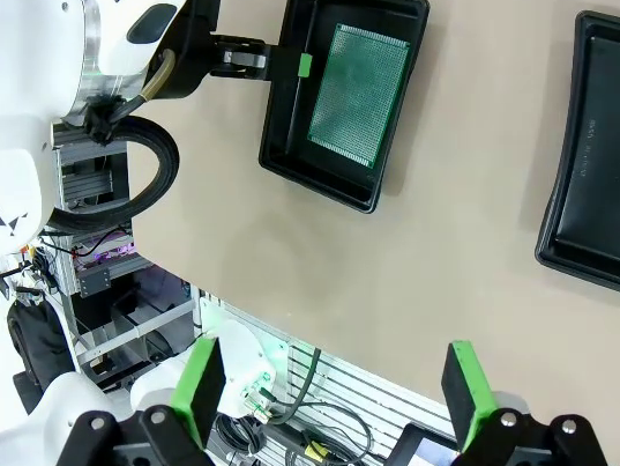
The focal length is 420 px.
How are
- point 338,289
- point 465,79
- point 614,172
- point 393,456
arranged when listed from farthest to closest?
point 393,456 → point 338,289 → point 465,79 → point 614,172

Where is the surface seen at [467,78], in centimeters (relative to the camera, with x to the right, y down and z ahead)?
(12.7, -12.6, 30.3)

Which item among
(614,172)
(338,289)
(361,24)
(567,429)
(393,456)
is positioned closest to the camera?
(567,429)

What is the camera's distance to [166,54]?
0.768 feet

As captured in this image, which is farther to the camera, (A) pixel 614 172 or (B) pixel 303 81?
(B) pixel 303 81

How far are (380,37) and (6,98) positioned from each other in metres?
0.297

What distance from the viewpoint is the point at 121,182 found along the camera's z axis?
192.4 centimetres

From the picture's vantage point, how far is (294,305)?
0.485 meters

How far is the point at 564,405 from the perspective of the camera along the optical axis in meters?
0.313

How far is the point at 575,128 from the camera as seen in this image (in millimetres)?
238

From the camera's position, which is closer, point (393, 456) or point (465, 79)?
point (465, 79)

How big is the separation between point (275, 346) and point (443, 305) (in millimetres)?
428

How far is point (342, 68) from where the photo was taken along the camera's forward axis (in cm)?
36.7

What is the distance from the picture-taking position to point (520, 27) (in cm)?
26.4

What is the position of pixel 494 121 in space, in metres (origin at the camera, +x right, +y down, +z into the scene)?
(0.147, -0.089, 0.300)

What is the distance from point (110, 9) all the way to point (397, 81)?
24.1 cm

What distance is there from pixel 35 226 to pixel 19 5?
13.2 cm

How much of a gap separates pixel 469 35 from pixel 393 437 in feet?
2.012

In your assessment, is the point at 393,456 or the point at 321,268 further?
the point at 393,456

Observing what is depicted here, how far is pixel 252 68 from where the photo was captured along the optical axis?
0.303 meters

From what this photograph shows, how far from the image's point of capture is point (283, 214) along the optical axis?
46.0cm

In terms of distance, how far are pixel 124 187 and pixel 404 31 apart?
1891mm

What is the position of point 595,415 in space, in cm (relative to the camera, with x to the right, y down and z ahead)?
(26.6, 17.2, 29.5)
